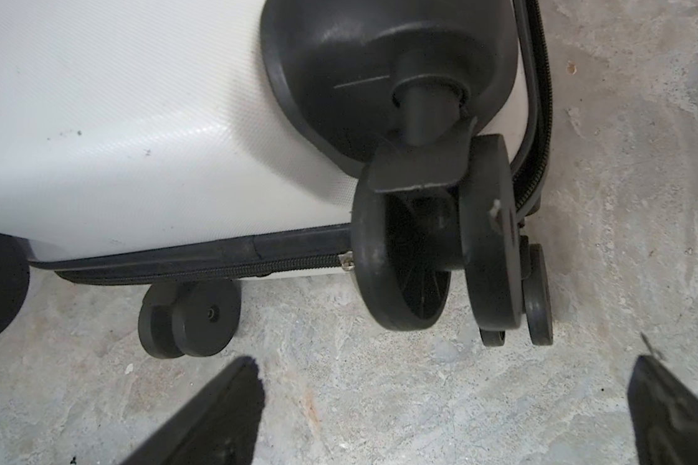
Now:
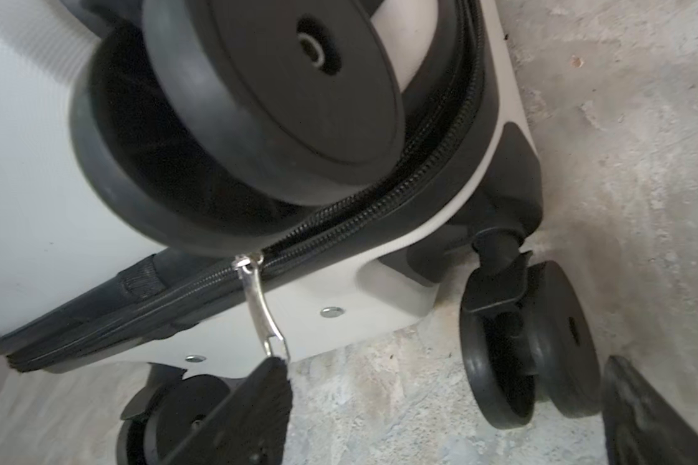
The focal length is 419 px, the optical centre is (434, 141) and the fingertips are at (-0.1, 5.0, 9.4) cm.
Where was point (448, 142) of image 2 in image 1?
[529, 200]
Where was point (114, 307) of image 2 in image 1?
[200, 261]
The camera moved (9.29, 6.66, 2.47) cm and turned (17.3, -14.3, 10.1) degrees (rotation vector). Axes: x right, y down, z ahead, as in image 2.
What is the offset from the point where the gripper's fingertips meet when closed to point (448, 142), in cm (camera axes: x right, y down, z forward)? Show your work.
Match in image 1: (529, 200)
Lens distortion: small
Without the rotation = (529, 200) rotated by (-17.3, 14.3, -10.1) degrees = (688, 321)
Shift in x = 688 - 448 = 240 px
Pixels from centre = 688 - 434 = 254 px
Depth = (focal length * move right - pixels from centre * move ahead) / shift = (419 * 9.29 - 254 * 2.47) / 240 = (3892.51 - 627.38) / 240 = 3265.13 / 240 = 13.6 cm
Right of the camera = (x - centre x) * depth / focal length = (448 - 434) * 13.6 / 419 = 0.5 cm
Down from the camera = (y - centre y) * depth / focal length = (142 - 141) * 13.6 / 419 = 0.0 cm
From the fingertips = (right, down, depth) - fingertips = (0.5, 0.0, 13.6) - (-0.1, 5.0, 9.4) = (0.6, -5.0, 4.2) cm
Would the fingertips close on that exact spot? no
